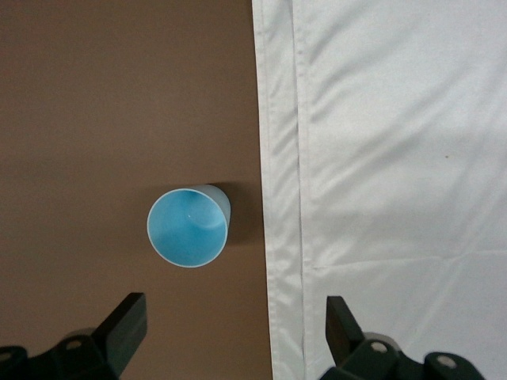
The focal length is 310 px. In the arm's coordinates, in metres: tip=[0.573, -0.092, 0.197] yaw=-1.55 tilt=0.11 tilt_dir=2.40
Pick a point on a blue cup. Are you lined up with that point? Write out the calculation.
Blue cup: at (189, 227)
Spot straight below the gripper: (260, 217)
Error right in the image: about -0.082 m
Error up in the image: about -0.009 m
Image right, in the arm's axes = (cos(yaw), sin(yaw)) = (cos(-1.55), sin(-1.55)) = (0.021, -1.000)
Image up, in the arm's axes = (-sin(yaw), cos(yaw)) = (1.000, 0.021)
Move = error right * image right + error up * image up = -0.082 * (0.021, -1.000) + (-0.009) * (1.000, 0.021) = (-0.011, 0.082) m
New position = tip + move = (0.573, -0.092) + (-0.011, 0.082) = (0.562, -0.010) m
Length of the move = sqrt((-0.011)^2 + 0.082^2) = 0.083 m
Lined up (within 0.02 m)? 0.083 >= 0.02, so no
